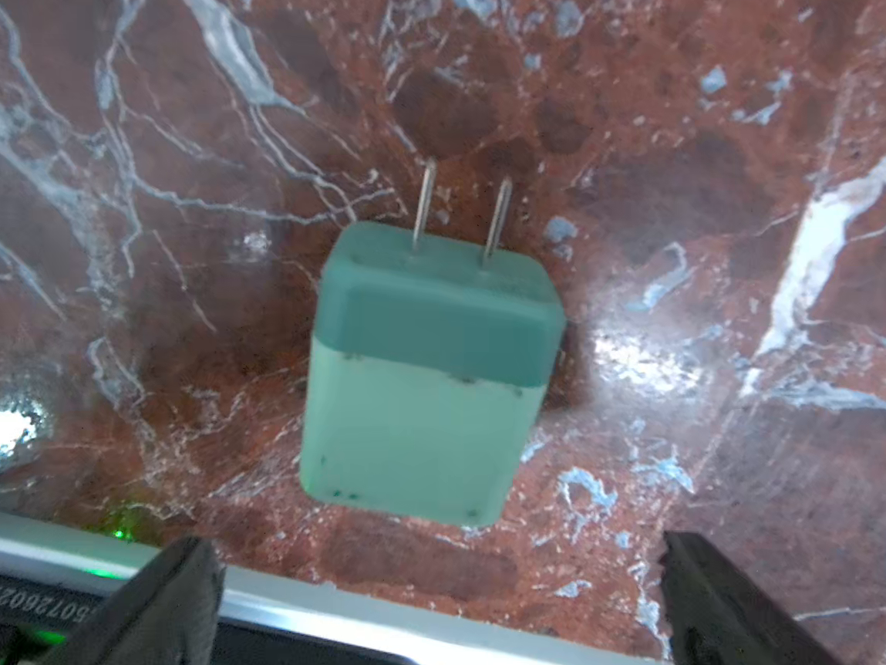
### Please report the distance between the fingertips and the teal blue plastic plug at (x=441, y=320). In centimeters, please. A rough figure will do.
Looks like 4 cm.

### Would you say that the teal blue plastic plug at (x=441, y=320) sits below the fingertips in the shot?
No.

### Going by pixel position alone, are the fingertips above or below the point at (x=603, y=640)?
The fingertips appear above the point at (x=603, y=640) in the camera image.

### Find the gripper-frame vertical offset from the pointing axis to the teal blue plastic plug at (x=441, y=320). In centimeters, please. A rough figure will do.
Move the gripper 4 cm up.

